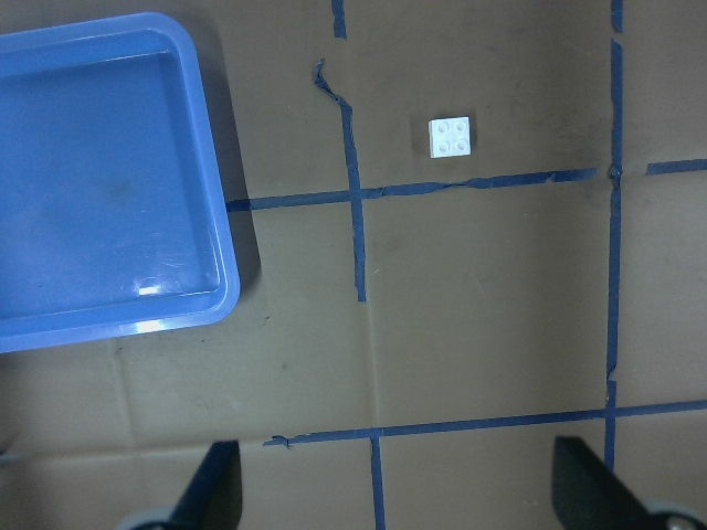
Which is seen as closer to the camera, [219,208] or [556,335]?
[219,208]

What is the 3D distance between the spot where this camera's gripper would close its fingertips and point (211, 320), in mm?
333

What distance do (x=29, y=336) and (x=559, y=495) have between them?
1.605ft

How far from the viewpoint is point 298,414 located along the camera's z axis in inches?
20.31

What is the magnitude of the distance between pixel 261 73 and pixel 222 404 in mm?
318

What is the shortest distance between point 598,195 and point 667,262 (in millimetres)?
95

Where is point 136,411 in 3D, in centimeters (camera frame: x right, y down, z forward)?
(-22.0, 14.7, 51.6)

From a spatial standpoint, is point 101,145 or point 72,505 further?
point 72,505

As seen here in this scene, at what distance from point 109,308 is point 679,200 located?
54.4 centimetres

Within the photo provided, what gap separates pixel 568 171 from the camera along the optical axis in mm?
466

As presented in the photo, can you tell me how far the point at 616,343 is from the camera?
501 mm

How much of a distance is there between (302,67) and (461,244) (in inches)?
8.39

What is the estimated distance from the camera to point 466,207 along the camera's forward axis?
1.551ft

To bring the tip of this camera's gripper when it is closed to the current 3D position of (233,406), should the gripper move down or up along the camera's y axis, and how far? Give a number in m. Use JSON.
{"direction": "down", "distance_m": 0.085}

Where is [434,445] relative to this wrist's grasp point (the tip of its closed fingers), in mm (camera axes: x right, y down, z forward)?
(68, 126, 363)

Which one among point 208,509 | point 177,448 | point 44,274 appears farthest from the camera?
point 177,448

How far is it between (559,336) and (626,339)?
6.6cm

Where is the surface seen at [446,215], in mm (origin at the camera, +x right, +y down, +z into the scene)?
(84, -45, 474)

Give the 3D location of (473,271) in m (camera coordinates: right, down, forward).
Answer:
(0.111, 0.006, 0.485)

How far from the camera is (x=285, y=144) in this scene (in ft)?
1.511

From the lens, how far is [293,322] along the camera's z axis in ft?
1.626

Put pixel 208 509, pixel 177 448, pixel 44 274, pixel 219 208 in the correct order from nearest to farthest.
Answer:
pixel 208 509 → pixel 219 208 → pixel 44 274 → pixel 177 448

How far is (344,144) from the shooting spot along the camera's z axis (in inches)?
18.14

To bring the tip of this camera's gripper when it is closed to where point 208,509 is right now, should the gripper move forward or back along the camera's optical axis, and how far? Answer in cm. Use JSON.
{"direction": "back", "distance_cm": 4.6}

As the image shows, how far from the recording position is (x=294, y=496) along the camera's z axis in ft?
1.757

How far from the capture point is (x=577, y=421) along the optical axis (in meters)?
0.518

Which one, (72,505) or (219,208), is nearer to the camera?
(219,208)
